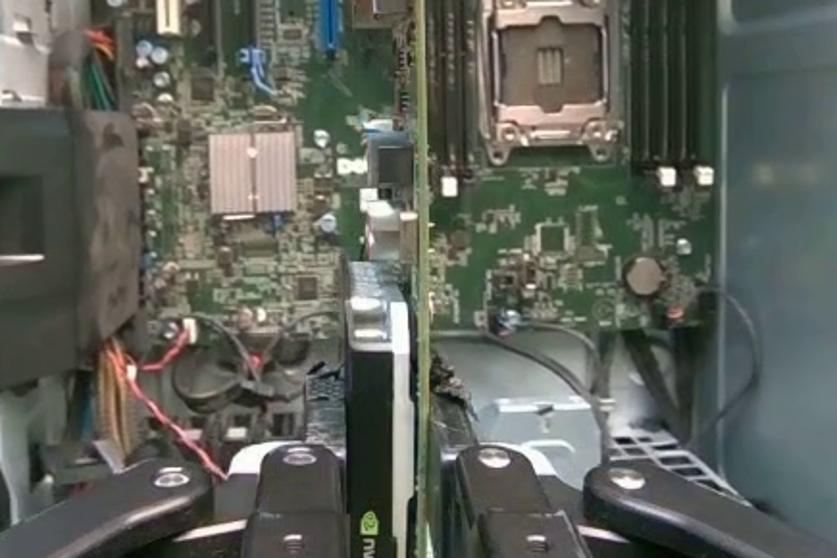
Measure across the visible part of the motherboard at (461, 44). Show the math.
True size: about 31.1 cm
Edges: (116, 64), (710, 31)
Size in the image = sqrt((710 - 116)^2 + (64 - 31)^2) = 595 px
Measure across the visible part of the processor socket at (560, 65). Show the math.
True size: about 7.5 cm
Edges: (477, 67), (618, 65)
Size in the image = sqrt((618 - 477)^2 + (67 - 65)^2) = 141 px
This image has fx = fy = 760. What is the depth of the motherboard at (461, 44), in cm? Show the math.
Distance = focal length * true size / size in the image = 760 * 31.1 / 595 = 39.7 cm
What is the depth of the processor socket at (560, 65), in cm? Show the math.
Distance = focal length * true size / size in the image = 760 * 7.5 / 141 = 40.4 cm
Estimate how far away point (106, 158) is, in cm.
32.1
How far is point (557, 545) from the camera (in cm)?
8.3
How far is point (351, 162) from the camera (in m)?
0.400
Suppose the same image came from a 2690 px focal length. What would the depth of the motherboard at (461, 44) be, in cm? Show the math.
Distance = focal length * true size / size in the image = 2690 * 31.1 / 595 = 140.6 cm
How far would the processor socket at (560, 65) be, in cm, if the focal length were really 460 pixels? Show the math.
Distance = focal length * true size / size in the image = 460 * 7.5 / 141 = 24.5 cm
